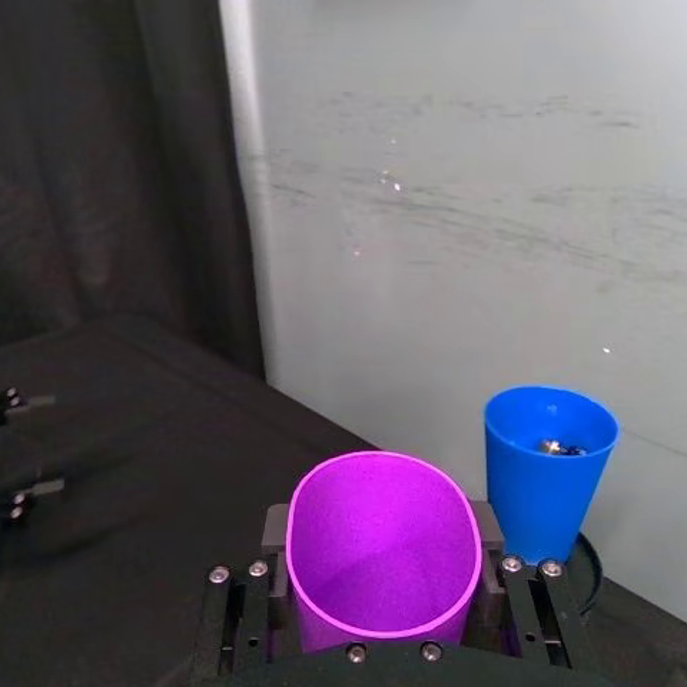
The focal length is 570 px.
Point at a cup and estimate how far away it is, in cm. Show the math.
Position in the image: (541, 493)
Endpoints: (487, 475), (600, 475)
Apparent span = 600 - 487 = 113 px
Actual span ≈ 5.1 cm
Depth = focal length × actual span / apparent span = 570 × 5.1 / 113 = 25.7 cm
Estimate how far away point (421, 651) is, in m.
0.10
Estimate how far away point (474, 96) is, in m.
0.64
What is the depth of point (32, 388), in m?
0.67
